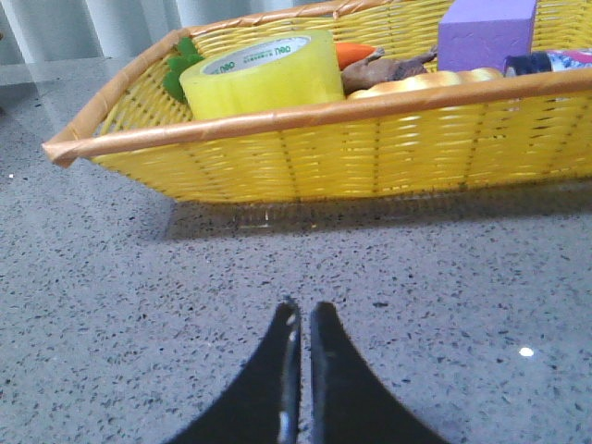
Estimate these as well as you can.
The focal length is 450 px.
Tell me the distance from the camera to the purple block located at column 486, row 31. [centimetres] Just the number.
32.2
Which is the more distant of the point at column 182, row 135 and the tape located at column 264, row 75?
tape located at column 264, row 75
What depth does the camera see the point at column 521, row 52 at? [centimetres] Just the number.
31.9
